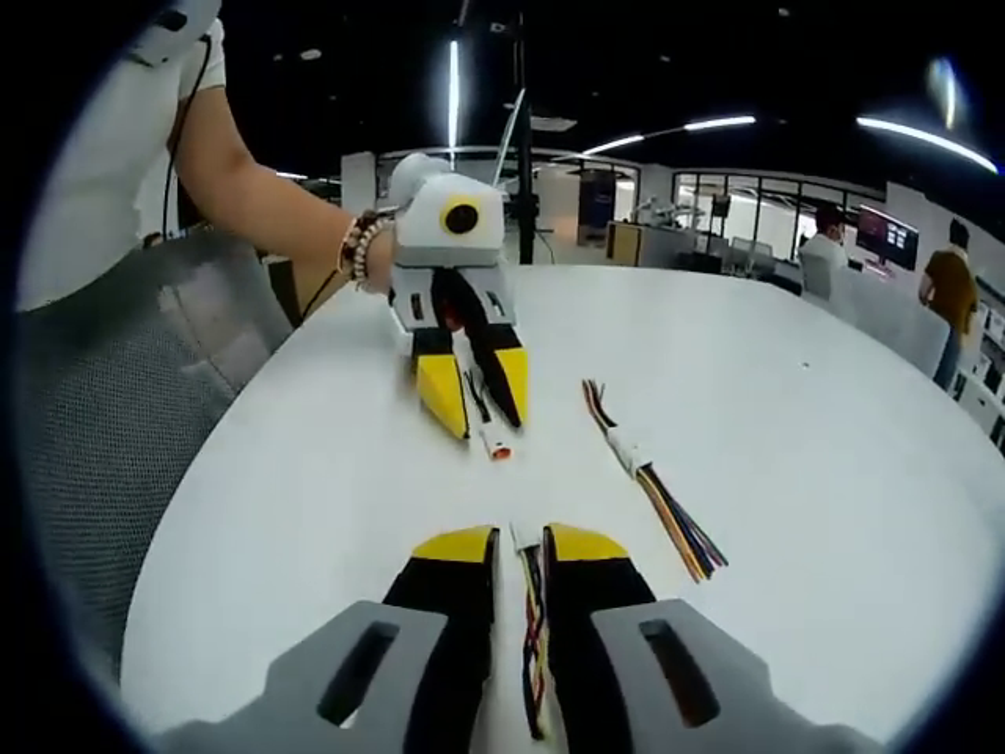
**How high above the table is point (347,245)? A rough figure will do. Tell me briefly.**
It's 10cm up.

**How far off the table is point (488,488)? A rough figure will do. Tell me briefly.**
It's 0cm up.

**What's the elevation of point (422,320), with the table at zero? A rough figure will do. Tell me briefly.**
It's 5cm up.

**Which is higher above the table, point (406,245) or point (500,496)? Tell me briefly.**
Point (406,245) is higher.

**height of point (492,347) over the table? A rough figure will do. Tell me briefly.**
Its height is 4cm.

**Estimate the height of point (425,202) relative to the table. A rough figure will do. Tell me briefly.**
It's 13cm up.

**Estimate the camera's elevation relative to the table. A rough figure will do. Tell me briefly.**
It's 12cm up.

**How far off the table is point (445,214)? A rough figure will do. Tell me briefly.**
It's 12cm up.

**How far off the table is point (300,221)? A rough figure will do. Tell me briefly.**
It's 13cm up.

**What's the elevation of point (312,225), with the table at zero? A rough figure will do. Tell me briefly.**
Its height is 12cm.

